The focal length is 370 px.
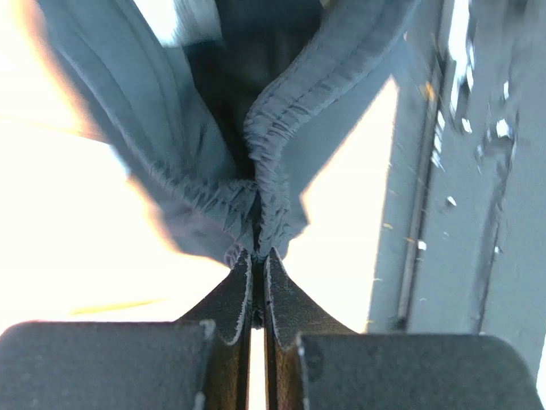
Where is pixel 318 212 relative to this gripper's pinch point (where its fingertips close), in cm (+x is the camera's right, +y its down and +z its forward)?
(4.4, -1.4, 17.2)

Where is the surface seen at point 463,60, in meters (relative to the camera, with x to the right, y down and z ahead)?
(0.155, -0.117, 0.303)

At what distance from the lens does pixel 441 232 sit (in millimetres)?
318

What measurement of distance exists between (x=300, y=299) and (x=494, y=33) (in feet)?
1.025

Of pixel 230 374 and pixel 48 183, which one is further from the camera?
pixel 48 183

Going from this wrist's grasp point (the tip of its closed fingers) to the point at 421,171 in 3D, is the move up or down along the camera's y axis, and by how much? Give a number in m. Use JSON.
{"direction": "up", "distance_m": 0.049}

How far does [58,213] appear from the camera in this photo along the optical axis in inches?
12.86

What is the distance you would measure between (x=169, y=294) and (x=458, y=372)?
32.7 cm

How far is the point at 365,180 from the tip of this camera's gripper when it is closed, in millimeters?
193

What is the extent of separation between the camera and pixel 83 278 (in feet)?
1.090

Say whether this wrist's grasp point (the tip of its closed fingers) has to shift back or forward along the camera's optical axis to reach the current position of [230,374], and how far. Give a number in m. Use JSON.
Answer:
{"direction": "back", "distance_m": 0.099}

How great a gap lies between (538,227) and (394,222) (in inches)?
4.59

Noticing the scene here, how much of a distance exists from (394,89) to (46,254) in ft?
1.119

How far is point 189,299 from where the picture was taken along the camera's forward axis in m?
0.332

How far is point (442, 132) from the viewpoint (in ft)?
1.019

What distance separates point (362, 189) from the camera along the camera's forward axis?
1.045 ft

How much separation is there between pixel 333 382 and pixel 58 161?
355mm

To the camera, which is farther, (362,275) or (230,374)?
(362,275)

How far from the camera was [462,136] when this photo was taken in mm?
309

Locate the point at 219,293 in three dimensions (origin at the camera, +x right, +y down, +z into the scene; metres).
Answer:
(-0.014, 0.023, 0.095)

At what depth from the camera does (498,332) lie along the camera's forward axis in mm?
322

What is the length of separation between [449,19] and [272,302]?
0.312 meters

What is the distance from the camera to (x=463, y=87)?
30.5 cm

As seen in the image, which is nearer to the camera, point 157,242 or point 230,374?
point 230,374

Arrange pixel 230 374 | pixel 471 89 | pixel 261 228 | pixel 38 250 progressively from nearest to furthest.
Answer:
1. pixel 230 374
2. pixel 261 228
3. pixel 471 89
4. pixel 38 250

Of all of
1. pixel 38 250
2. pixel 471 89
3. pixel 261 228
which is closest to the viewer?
pixel 261 228

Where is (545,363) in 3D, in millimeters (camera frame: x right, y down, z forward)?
(237, 138, 324)
